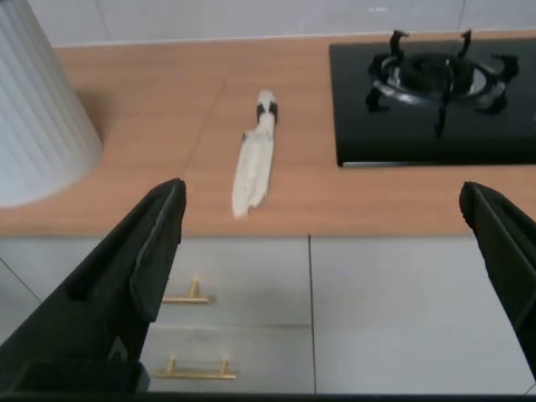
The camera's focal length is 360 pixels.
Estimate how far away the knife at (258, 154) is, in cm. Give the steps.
Physical span ≈ 3.6 cm
Endpoints: (241, 152), (271, 157)
Apparent span = √((271 - 241)² + (157 - 152)²) = 30 px
Distance = focal length · physical span / apparent span = 360 · 3.6 / 30 = 43.2 cm
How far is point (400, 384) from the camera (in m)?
0.617
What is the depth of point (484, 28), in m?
0.748
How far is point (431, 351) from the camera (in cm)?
52.1
